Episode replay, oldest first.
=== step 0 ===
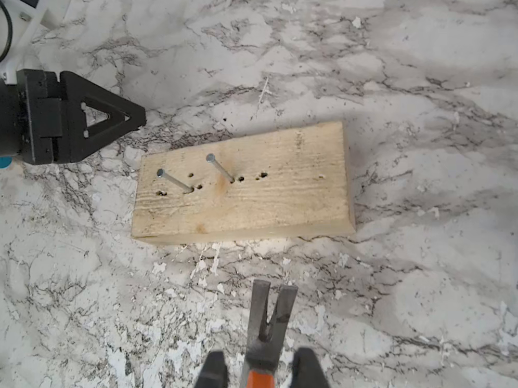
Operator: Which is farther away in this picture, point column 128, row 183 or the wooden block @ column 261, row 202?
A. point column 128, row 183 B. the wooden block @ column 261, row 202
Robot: A
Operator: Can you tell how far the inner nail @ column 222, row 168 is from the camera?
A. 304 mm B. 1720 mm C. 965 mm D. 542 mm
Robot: A
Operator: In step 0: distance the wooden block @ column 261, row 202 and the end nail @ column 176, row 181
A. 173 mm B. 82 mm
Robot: B
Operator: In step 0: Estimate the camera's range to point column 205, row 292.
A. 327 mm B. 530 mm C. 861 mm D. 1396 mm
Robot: A
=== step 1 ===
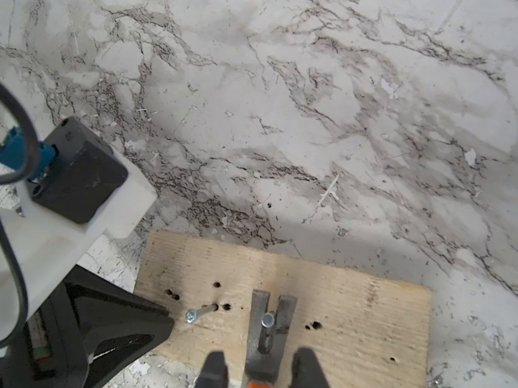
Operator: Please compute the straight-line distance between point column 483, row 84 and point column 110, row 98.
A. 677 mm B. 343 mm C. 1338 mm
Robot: B
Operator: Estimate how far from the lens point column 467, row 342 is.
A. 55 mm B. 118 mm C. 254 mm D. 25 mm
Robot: C
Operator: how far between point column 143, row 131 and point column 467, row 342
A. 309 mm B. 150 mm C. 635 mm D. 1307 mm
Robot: A
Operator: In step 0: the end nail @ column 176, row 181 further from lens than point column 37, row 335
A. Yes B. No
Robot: B
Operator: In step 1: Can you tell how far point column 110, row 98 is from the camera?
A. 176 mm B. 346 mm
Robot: B
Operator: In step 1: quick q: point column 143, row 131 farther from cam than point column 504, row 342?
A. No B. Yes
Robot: B
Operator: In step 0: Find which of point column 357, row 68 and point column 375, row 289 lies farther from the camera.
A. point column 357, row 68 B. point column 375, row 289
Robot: A
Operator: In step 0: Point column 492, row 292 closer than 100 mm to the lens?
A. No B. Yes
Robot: A
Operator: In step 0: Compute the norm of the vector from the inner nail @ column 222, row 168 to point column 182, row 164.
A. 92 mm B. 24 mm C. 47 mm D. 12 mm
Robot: C
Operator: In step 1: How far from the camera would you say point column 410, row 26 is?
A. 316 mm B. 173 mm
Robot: A
